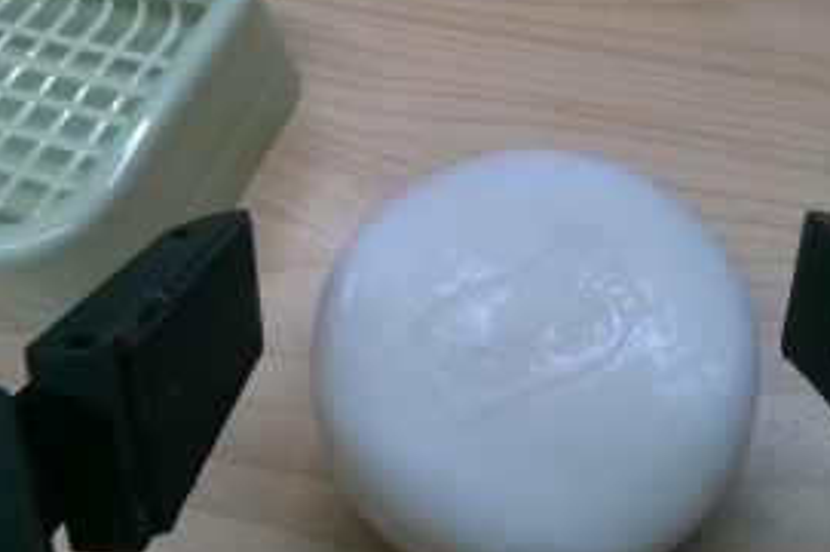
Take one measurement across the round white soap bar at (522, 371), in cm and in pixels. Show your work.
Real span ≈ 6.1 cm
Endpoints: (313, 371), (758, 371)
Span in pixels = 758 − 313 = 445 px
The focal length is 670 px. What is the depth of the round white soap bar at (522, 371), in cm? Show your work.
Distance from the camera = focal length × real span ÷ span in pixels = 670 × 6.1 ÷ 445 = 9.2 cm
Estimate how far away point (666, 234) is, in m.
0.099
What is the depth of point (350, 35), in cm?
17.4
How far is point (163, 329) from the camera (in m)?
0.069
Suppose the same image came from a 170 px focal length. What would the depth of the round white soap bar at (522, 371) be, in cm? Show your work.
Distance from the camera = focal length × real span ÷ span in pixels = 170 × 6.1 ÷ 445 = 2.3 cm
